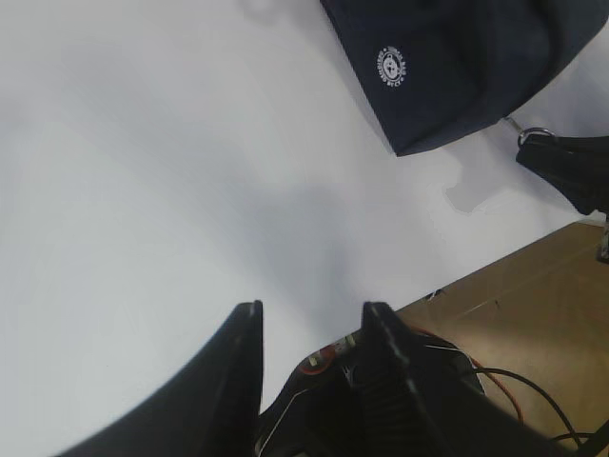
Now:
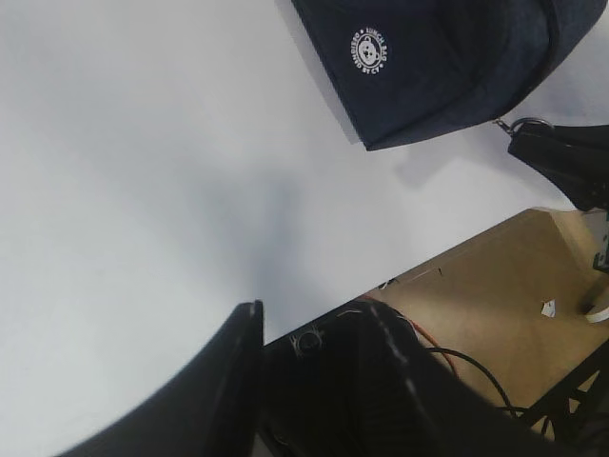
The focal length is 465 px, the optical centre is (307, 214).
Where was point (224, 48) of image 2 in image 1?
[280, 86]
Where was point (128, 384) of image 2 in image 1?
hidden
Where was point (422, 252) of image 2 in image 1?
[469, 265]
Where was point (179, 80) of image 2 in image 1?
[242, 116]
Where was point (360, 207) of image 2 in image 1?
[406, 222]
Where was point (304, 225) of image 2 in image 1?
[355, 239]
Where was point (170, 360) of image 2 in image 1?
hidden
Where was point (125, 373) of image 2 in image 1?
hidden
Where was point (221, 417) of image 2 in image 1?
on the gripper
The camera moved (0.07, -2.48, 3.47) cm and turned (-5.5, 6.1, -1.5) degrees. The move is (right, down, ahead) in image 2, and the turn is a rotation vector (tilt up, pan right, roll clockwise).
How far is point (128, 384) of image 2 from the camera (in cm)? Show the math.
Same point in image 1: hidden, so can't triangulate
Estimated depth ≈ 33.2 cm
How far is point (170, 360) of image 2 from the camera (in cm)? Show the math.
Same point in image 1: hidden, so can't triangulate
Estimated depth ≈ 34.0 cm
